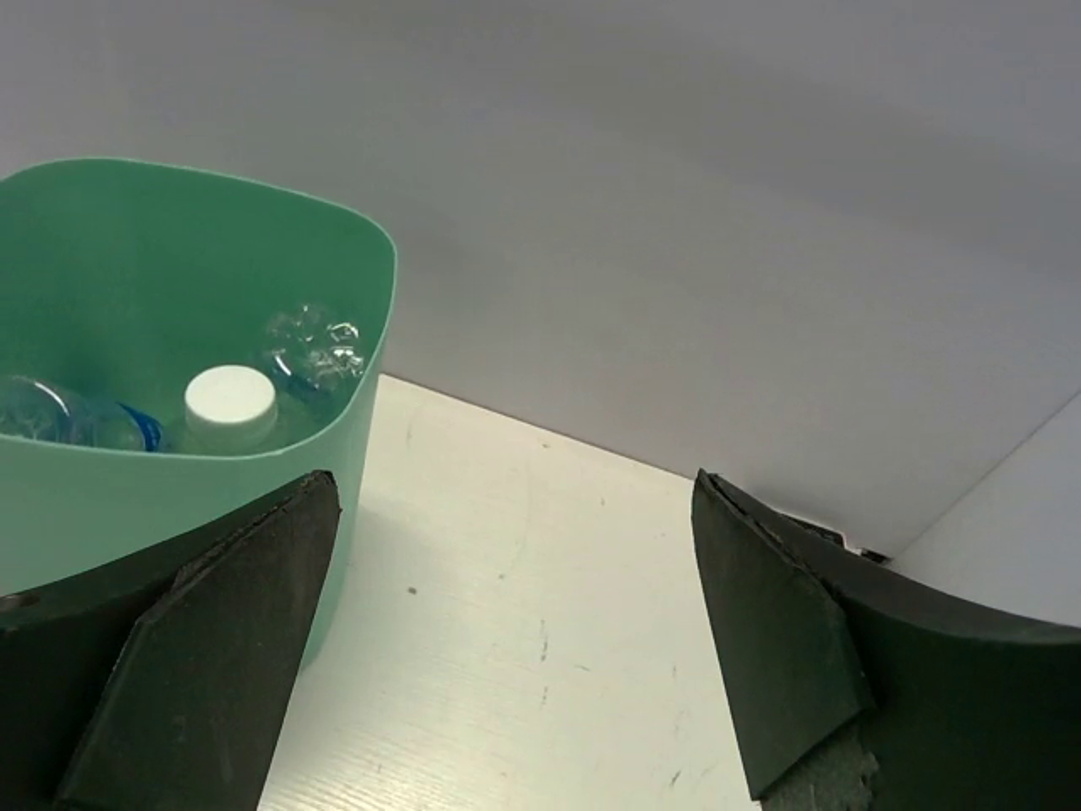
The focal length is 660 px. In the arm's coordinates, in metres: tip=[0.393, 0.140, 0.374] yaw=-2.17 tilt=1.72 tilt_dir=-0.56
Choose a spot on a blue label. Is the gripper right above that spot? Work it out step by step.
Blue label: at (147, 429)
Spot straight below the gripper: below the picture
Offset right in the picture ≈ -0.204 m
Offset up in the picture ≈ 0.212 m
Picture right, in the arm's axes = (cos(yaw), sin(yaw)) = (cos(-2.17), sin(-2.17)) = (-0.564, -0.826)
Picture up, in the arm's axes = (-sin(yaw), cos(yaw)) = (0.826, -0.564)
Move = offset right × picture right + offset up × picture up = -0.204 × (-0.564, -0.826) + 0.212 × (0.826, -0.564) = (0.290, 0.049) m
New position = tip + move = (0.393, 0.140) + (0.290, 0.049) = (0.683, 0.189) m
Distance to move = √(0.290² + 0.049²) = 0.294 m
Lined up (within 0.02 m)? 0.294 ≥ 0.02, so no
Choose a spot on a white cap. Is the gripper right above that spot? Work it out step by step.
White cap: at (228, 399)
Spot straight below the gripper: below the picture
Offset right in the picture ≈ -0.115 m
Offset up in the picture ≈ 0.132 m
Picture right, in the arm's axes = (cos(yaw), sin(yaw)) = (cos(-2.17), sin(-2.17)) = (-0.564, -0.826)
Picture up, in the arm's axes = (-sin(yaw), cos(yaw)) = (0.826, -0.564)
Move = offset right × picture right + offset up × picture up = -0.115 × (-0.564, -0.826) + 0.132 × (0.826, -0.564) = (0.174, 0.021) m
New position = tip + move = (0.393, 0.140) + (0.174, 0.021) = (0.567, 0.161) m
Distance to move = √(0.174² + 0.021²) = 0.175 m
Lined up (within 0.02 m)? 0.175 ≥ 0.02, so no
